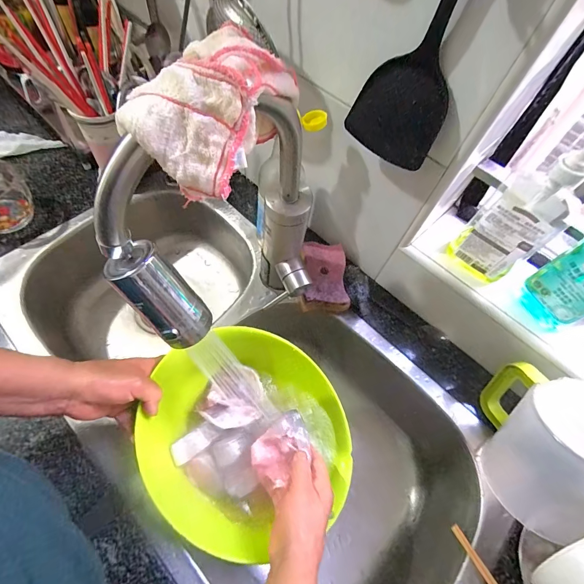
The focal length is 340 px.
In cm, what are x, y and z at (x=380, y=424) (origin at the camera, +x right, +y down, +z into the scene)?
(15.9, 23.8, 62.3)

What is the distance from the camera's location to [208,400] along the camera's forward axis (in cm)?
47.2

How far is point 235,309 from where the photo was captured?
1.728ft

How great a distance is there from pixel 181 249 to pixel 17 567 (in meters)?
0.589

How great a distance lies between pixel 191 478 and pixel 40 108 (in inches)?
30.68

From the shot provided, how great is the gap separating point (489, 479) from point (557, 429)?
12.4 centimetres

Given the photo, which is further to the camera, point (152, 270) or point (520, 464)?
point (520, 464)

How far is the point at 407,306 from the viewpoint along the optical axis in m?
0.569

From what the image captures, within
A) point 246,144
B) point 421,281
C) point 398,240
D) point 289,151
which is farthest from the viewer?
point 421,281

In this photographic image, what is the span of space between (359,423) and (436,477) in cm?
14.1

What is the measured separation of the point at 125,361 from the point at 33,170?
0.509m

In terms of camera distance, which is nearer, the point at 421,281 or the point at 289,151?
the point at 289,151

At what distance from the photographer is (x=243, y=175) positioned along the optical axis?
0.670m

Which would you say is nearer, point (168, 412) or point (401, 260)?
point (168, 412)

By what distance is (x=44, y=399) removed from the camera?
0.334m

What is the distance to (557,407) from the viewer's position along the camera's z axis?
1.257ft

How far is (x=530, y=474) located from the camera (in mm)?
411

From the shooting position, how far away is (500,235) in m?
0.409

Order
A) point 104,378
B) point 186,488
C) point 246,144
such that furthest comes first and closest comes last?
1. point 186,488
2. point 104,378
3. point 246,144

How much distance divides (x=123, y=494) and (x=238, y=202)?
51.7cm

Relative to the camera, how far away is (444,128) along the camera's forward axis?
0.339 m

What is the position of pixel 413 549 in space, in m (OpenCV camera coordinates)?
(0.177, 0.377, 0.517)

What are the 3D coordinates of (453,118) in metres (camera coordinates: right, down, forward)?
(0.159, -0.172, 0.330)
